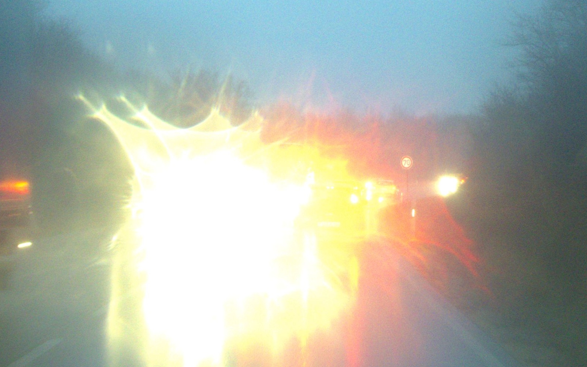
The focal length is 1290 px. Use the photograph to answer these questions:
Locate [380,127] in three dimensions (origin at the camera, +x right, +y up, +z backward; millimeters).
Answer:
(4973, 3167, -73252)

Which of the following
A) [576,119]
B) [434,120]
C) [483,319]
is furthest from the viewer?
[434,120]

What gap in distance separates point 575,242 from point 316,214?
8.62m

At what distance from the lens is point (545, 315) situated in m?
14.8

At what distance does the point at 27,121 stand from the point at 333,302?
15.7m

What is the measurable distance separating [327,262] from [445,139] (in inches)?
1779

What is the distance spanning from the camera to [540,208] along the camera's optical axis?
41203 millimetres

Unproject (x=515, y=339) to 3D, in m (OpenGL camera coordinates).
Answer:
(2.21, -1.54, -12.76)

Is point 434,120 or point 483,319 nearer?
point 483,319

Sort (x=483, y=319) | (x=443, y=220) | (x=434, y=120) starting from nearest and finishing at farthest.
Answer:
1. (x=483, y=319)
2. (x=443, y=220)
3. (x=434, y=120)

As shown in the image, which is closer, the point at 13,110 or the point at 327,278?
the point at 13,110

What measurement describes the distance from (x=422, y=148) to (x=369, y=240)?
4500 centimetres

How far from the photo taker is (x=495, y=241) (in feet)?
100

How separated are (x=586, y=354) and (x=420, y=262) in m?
62.0

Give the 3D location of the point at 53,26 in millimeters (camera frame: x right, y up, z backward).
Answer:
(-2813, 1832, -15150)

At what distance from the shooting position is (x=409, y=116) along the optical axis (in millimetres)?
73270

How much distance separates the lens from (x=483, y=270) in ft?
71.2

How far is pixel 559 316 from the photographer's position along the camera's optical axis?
14275mm

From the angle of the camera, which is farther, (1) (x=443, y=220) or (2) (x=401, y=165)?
(2) (x=401, y=165)

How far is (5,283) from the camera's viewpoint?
1282 cm

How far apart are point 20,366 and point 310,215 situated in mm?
18437

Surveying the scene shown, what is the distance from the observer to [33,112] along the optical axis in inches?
564

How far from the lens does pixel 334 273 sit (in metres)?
28.7
